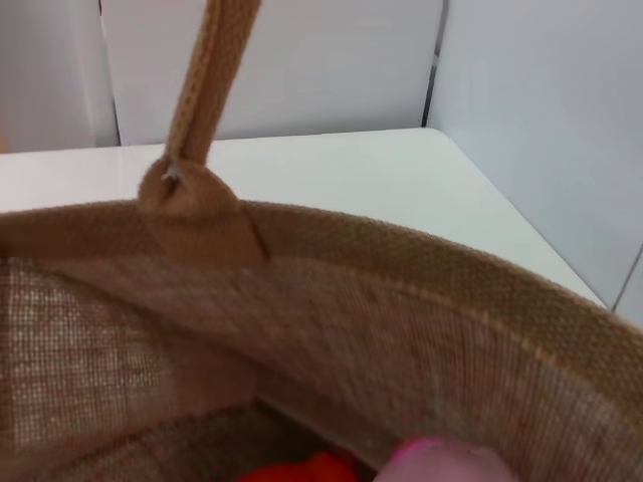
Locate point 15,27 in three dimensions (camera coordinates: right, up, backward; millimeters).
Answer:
(-332, 228, -650)

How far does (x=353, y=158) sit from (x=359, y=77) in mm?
119

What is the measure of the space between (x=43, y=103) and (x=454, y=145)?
490 millimetres

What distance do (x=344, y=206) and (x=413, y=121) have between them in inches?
10.18

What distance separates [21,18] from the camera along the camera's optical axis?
0.645m

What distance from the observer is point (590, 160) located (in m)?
0.528

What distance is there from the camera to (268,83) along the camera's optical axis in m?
0.736

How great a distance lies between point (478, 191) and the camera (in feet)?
2.214

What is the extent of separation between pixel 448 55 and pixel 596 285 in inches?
13.98

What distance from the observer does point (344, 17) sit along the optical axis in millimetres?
713

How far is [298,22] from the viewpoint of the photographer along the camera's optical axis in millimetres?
701

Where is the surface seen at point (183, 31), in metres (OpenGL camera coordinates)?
(-0.160, 0.233, -0.677)

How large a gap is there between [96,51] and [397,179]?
0.355m

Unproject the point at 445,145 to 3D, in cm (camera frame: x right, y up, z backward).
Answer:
(14.6, 12.2, -76.0)

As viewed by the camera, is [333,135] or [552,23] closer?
[552,23]

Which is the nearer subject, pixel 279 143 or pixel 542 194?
pixel 542 194

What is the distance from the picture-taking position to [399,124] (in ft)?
2.714

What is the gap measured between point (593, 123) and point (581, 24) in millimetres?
85

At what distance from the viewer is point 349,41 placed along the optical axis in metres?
0.734

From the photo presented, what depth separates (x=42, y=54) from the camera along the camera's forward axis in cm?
67.2
